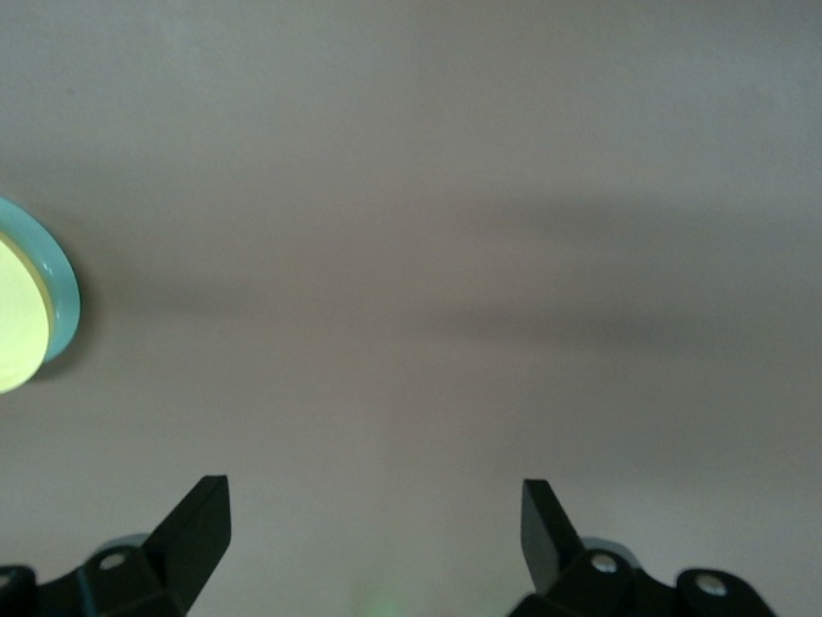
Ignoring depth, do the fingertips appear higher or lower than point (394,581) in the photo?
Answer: In the photo, the fingertips appear higher than point (394,581).
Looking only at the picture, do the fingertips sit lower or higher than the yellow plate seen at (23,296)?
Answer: In the picture, the fingertips appear lower than the yellow plate seen at (23,296).
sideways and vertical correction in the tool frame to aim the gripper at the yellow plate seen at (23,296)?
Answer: The gripper should go 31.9 centimeters to the left and 4.2 centimeters up.
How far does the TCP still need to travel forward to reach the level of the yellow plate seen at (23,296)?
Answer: That'd be 26.5 centimeters.
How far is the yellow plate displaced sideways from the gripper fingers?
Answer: Roughly 31.9 centimeters to the left.
